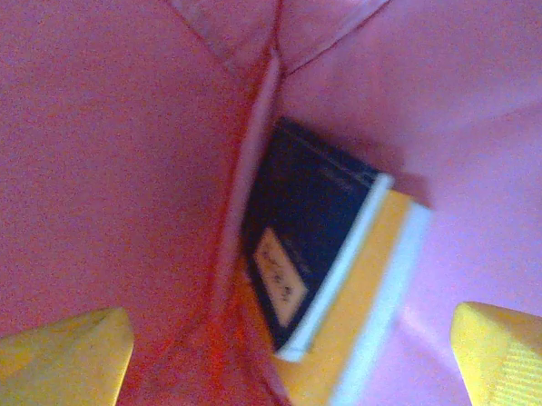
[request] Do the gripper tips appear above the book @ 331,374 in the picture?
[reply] Yes.
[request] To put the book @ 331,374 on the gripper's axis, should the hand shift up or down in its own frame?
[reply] It's down in the gripper's frame.
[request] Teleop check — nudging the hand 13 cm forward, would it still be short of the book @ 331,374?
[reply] No
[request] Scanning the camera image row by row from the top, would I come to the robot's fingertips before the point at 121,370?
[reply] Yes.
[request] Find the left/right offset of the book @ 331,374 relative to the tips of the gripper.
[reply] Best guess: 2.4 cm to the right.
